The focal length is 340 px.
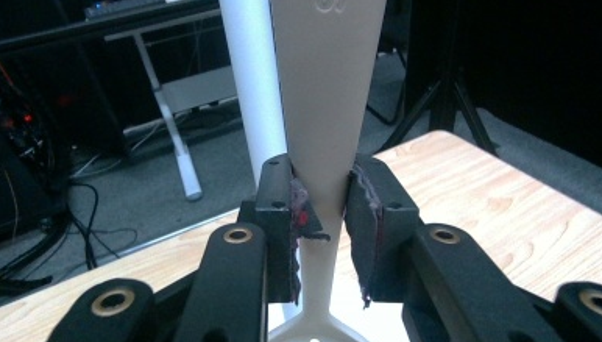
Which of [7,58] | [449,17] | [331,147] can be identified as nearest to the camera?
[331,147]

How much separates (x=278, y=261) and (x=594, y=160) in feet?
5.286

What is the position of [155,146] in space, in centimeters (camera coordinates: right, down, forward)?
(-78.4, -13.4, 178.9)

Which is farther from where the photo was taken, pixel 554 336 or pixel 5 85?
pixel 5 85

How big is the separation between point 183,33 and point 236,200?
2.640 feet

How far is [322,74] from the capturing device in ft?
0.245

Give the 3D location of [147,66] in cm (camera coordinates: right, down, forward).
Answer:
(-63.7, -43.3, 137.6)

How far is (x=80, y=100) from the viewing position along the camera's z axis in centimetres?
147.2

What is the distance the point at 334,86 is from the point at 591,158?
1.603m

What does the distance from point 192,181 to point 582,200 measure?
1506mm

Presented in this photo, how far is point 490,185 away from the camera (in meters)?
0.493

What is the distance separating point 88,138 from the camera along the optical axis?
165.2cm

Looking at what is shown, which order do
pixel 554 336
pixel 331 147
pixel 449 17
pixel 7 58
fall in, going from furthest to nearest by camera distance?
pixel 449 17, pixel 7 58, pixel 331 147, pixel 554 336

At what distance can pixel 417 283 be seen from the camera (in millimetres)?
76

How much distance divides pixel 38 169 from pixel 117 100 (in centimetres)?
59.6

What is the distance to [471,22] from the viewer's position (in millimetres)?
1326

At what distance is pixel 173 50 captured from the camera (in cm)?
154.9

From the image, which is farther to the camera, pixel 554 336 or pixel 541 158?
pixel 541 158

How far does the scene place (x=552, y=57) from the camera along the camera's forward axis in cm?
124.1

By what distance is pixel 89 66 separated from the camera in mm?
1322

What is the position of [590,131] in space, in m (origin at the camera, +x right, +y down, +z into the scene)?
(1.036, -0.140, 1.240)

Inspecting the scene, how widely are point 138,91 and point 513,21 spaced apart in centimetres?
176.7

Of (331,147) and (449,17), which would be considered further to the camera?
(449,17)
